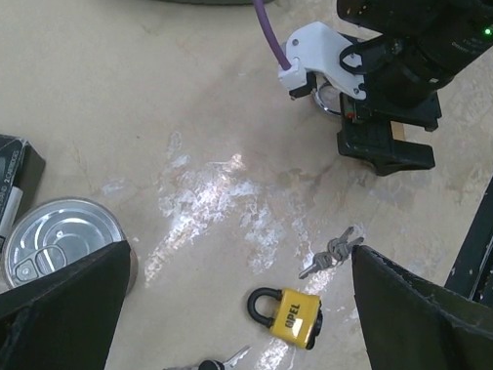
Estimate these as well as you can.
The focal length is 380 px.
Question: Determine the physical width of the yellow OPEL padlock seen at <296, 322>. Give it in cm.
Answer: 4.3 cm

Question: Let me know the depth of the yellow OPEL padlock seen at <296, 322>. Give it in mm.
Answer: 342 mm

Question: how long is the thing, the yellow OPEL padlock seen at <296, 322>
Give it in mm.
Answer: 70 mm

